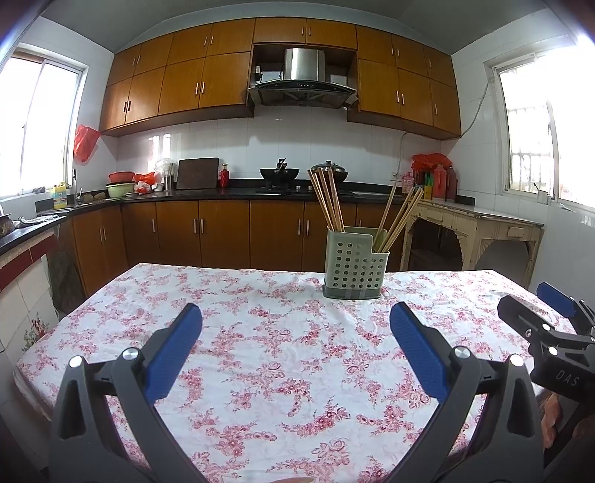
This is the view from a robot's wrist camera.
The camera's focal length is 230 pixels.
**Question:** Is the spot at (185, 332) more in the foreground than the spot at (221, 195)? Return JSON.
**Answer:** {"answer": true}

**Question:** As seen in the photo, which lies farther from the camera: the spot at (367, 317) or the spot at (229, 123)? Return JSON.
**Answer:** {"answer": "spot at (229, 123)"}

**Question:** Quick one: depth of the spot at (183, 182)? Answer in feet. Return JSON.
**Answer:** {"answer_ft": 6.2}

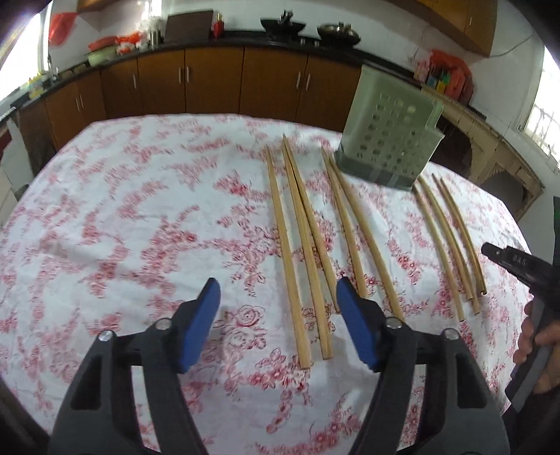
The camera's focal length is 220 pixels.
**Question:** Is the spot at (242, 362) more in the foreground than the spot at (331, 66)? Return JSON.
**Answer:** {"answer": true}

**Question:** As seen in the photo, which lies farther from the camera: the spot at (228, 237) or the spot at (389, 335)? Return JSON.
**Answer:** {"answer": "spot at (228, 237)"}

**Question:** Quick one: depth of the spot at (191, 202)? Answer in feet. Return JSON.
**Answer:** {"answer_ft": 0.7}

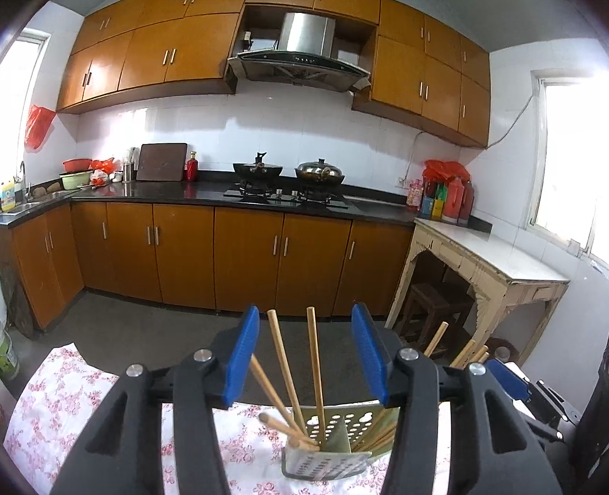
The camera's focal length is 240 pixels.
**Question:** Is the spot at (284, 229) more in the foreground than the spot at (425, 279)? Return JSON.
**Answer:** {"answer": true}

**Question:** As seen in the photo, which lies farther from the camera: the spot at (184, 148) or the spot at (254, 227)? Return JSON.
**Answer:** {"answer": "spot at (184, 148)"}

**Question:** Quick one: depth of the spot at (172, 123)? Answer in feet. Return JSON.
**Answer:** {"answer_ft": 4.7}

